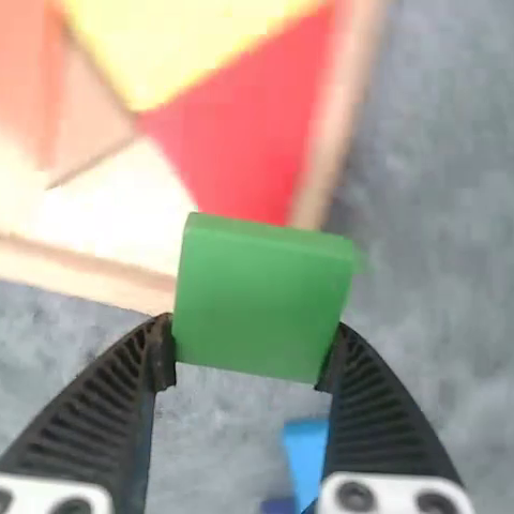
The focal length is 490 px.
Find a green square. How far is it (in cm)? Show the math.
Pixel: (261, 293)
Endpoints: (176, 286), (340, 311)
Span in the image = √((340 - 176)² + (311 - 286)²) = 166 px
Actual span ≈ 3.7 cm
Distance = focal length × actual span / span in the image = 490 × 3.7 / 166 = 10.9 cm
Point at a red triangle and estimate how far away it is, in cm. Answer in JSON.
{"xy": [233, 134], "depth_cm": 14.3}
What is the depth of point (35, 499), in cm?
7.1
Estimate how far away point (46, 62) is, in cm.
13.7
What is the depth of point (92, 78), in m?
0.139
